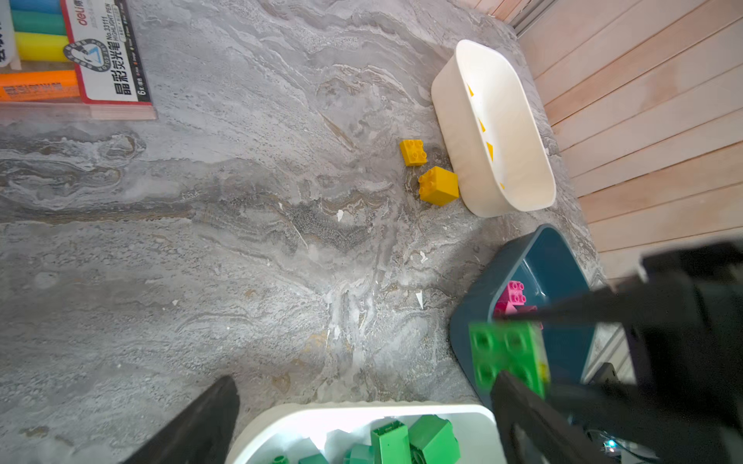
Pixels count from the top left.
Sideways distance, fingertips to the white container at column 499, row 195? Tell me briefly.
Looks like 6.9 inches right.
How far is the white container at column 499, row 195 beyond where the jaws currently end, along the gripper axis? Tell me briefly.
10.0 inches along the approach axis.
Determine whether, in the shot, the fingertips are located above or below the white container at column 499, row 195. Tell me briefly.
The fingertips appear below the white container at column 499, row 195 in the shot.
